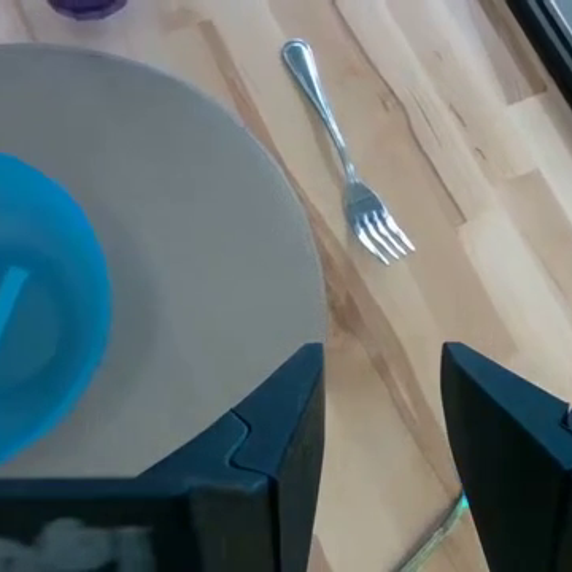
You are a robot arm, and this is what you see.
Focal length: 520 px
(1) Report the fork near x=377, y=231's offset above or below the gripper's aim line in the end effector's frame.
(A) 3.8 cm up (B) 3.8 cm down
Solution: (B) 3.8 cm down
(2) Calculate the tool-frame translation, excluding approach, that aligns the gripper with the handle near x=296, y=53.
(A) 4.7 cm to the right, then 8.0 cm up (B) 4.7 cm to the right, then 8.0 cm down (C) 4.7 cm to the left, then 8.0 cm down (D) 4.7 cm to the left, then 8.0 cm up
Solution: (D) 4.7 cm to the left, then 8.0 cm up
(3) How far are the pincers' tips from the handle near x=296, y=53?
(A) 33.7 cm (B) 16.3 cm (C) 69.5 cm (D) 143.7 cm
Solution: (A) 33.7 cm
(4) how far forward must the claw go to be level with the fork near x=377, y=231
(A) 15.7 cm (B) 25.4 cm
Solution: (B) 25.4 cm
